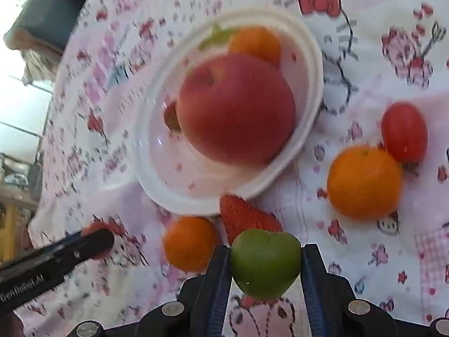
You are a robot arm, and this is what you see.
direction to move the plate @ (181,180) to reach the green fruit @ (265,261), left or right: right
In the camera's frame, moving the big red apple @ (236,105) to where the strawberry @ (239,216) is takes 1 millimetre right, 68 millimetres down and 6 millimetres forward.
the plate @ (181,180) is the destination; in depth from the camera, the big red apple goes farther
